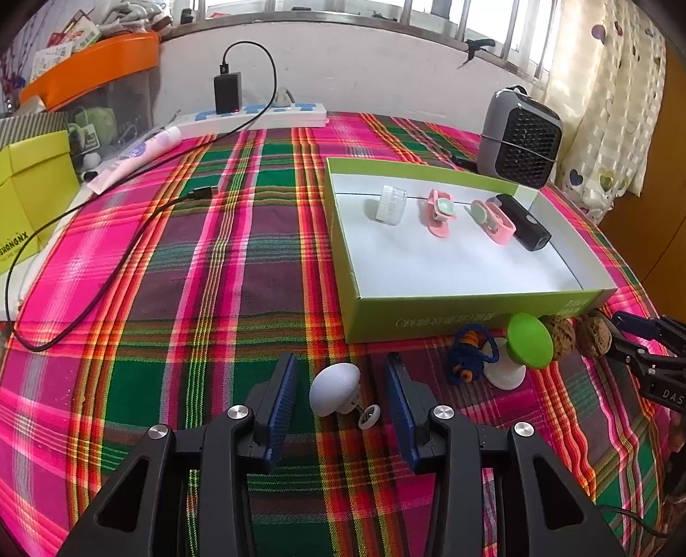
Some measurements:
Relative to the camera, the point at 544,332 sits at a depth of 11.7 centimetres.
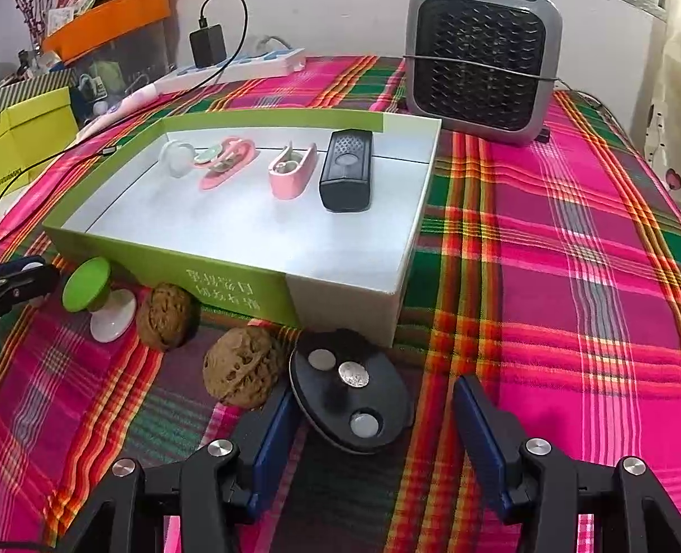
Relative to the camera, the point at 269,139 sits at a depth of 24.3 centimetres.
